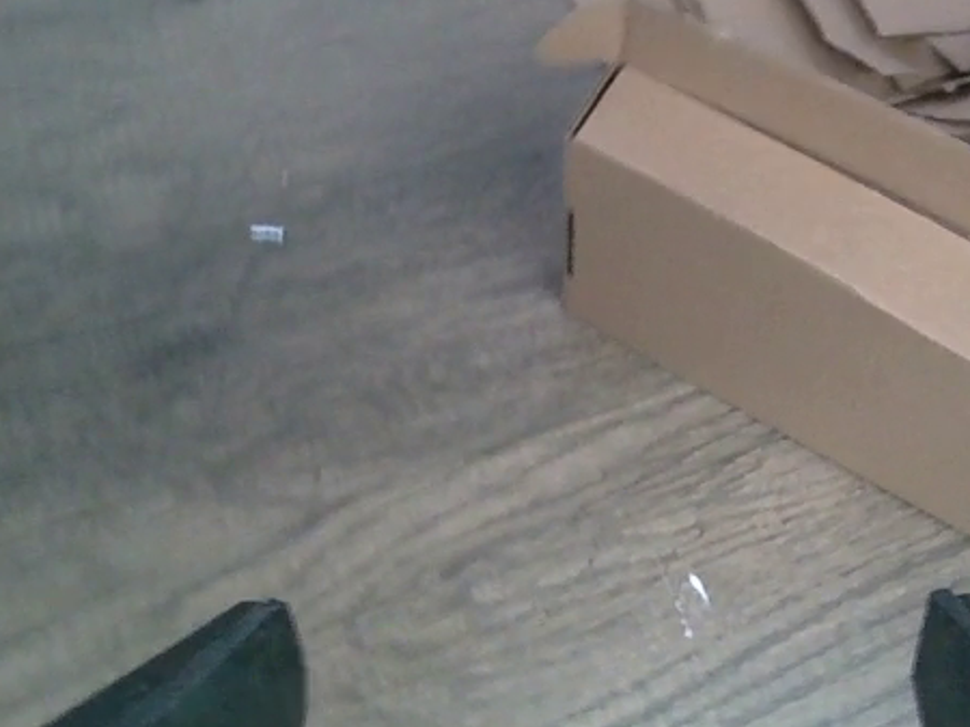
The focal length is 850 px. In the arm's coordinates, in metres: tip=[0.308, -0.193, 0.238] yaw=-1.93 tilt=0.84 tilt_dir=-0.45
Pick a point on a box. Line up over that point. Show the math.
Box: at (938, 322)
Spot straight below the gripper: (553, 687)
Gap right in the image ≈ 0.099 m
Gap up in the image ≈ 0.087 m
Image right, in the arm's axes = (cos(yaw), sin(yaw)) = (cos(-1.93), sin(-1.93)) = (-0.352, -0.936)
Image up, in the arm's axes = (-sin(yaw), cos(yaw)) = (0.936, -0.352)
Move = gap right × image right + gap up × image up = 0.099 × (-0.352, -0.936) + 0.087 × (0.936, -0.352) = (0.047, -0.123) m
Target = tip + move = (0.308, -0.193) + (0.047, -0.123) = (0.355, -0.316) m
Distance to move = √(0.047² + (-0.123)²) = 0.132 m
Lined up already (within 0.02 m)? 0.132 ≥ 0.02, so no
